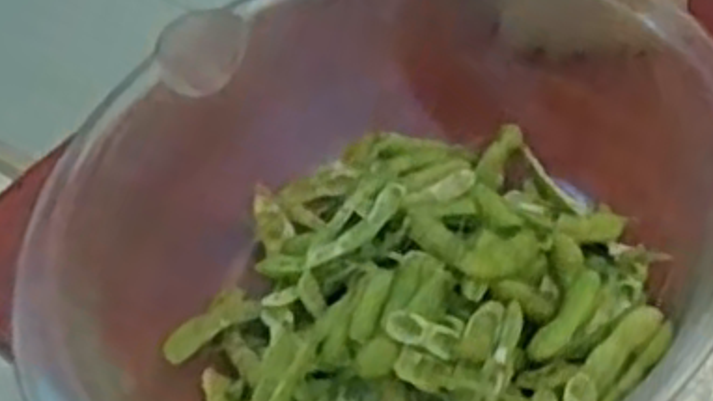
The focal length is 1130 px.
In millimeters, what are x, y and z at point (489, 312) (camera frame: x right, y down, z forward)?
(47, 40, 395)

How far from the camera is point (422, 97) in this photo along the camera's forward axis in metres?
0.513

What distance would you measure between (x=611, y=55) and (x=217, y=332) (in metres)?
0.195

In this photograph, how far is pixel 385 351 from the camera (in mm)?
392

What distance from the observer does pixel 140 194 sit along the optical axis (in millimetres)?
453

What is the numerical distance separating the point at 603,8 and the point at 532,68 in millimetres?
49

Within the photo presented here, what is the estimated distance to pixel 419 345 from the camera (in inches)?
15.35

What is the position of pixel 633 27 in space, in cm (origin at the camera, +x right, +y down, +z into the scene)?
(11.3, -7.1, 44.8)

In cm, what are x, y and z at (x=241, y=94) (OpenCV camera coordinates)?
(-4.6, -4.4, 47.6)

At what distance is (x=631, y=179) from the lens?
47.0 cm

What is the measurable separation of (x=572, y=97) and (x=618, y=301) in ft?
0.372

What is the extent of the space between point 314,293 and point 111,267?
76mm

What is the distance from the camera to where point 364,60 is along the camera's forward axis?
500mm

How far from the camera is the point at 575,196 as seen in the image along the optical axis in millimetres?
479

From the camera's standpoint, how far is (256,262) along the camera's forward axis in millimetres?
476

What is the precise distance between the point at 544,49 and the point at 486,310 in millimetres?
142

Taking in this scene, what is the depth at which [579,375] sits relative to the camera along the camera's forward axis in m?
0.383

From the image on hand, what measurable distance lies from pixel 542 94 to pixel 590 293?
128 mm
